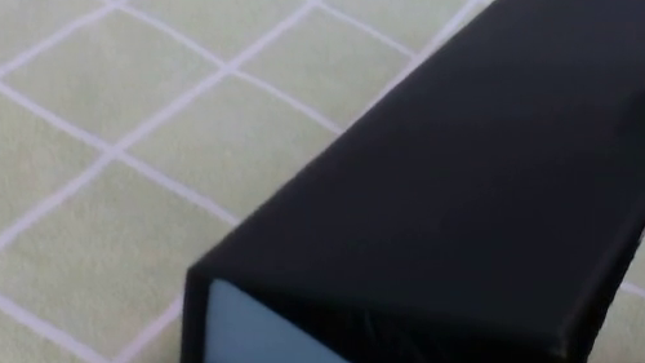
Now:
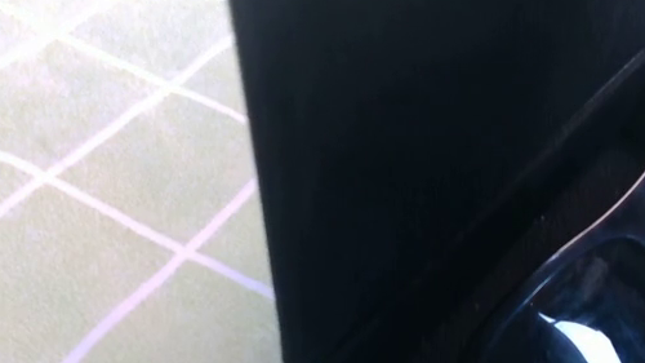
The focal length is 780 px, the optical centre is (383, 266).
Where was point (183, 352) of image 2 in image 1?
[102, 243]
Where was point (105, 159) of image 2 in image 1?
[46, 67]
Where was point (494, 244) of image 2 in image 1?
hidden
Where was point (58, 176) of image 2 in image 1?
[0, 79]
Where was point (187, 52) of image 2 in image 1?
out of view
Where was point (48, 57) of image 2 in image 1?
out of view
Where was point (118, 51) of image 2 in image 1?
out of view
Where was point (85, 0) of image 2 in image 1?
out of view
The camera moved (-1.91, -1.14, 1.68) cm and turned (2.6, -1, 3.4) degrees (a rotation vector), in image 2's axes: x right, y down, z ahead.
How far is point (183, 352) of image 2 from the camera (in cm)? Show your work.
In image 1: (102, 243)
Lens distortion: small
Corrected for the turn = (102, 243) rotated by (-2.6, 1, -3.4) degrees = (117, 295)
Disparity in x = 117 − 183 = -66 px
Pixels from centre = 117 − 383 = -266 px
Depth = (focal length × move right − pixels from centre × move ahead) ÷ disparity = (780 × (-1.91) − (-266) × 1.68) ÷ (-66) = (-1489.8 − (-446.88)) ÷ (-66) = -1042.92 ÷ (-66) = 15.8 cm
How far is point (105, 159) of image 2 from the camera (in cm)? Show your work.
In image 1: (46, 67)
Lens distortion: small
Corrected for the turn = (46, 67) rotated by (-2.6, 1, -3.4) degrees = (55, 125)
Disparity in x = 55 − 105 = -50 px
Pixels from centre = 55 − 383 = -328 px
Depth = (focal length × move right − pixels from centre × move ahead) ÷ disparity = (780 × (-1.91) − (-328) × 1.68) ÷ (-50) = (-1489.8 − (-551.04)) ÷ (-50) = -938.76 ÷ (-50) = 18.8 cm
